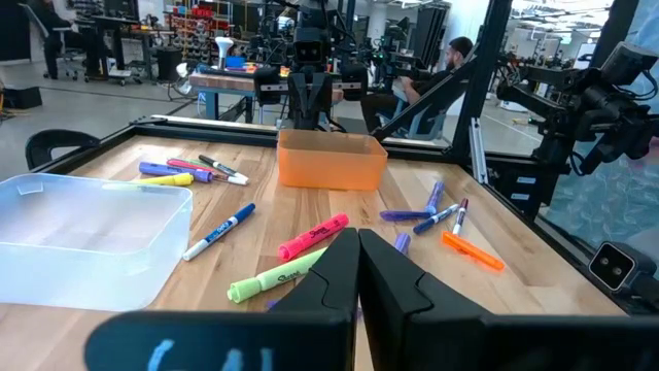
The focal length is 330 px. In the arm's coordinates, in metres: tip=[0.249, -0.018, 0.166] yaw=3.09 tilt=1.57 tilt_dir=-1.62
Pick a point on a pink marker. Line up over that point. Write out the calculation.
Pink marker: at (291, 247)
Going straight down, the gripper lands: below the picture
Error right in the picture ~ -0.040 m
Error up in the picture ~ 0.235 m
Picture right, in the arm's axes = (cos(yaw), sin(yaw)) = (cos(3.09), sin(3.09)) = (-0.999, 0.052)
Picture up, in the arm's axes = (-sin(yaw), cos(yaw)) = (-0.052, -0.999)
Move = error right * picture right + error up * picture up = -0.040 * (-0.999, 0.052) + 0.235 * (-0.052, -0.999) = (0.028, -0.237) m
Goal = tip + move = (0.249, -0.018) + (0.028, -0.237) = (0.277, -0.255) m
Distance to move = sqrt(0.028**2 + (-0.237)**2) = 0.239 m
Lined up already (within 0.02 m)? 0.239 >= 0.02, so no
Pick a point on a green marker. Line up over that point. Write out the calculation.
Green marker: at (243, 289)
Going straight down, the gripper lands: below the picture
Error right in the picture ~ -0.078 m
Error up in the picture ~ 0.165 m
Picture right, in the arm's axes = (cos(yaw), sin(yaw)) = (cos(3.09), sin(3.09)) = (-0.999, 0.052)
Picture up, in the arm's axes = (-sin(yaw), cos(yaw)) = (-0.052, -0.999)
Move = error right * picture right + error up * picture up = -0.078 * (-0.999, 0.052) + 0.165 * (-0.052, -0.999) = (0.069, -0.169) m
Goal = tip + move = (0.249, -0.018) + (0.069, -0.169) = (0.318, -0.187) m
Distance to move = sqrt(0.069**2 + (-0.169)**2) = 0.183 m
Lined up already (within 0.02 m)? 0.183 >= 0.02, so no
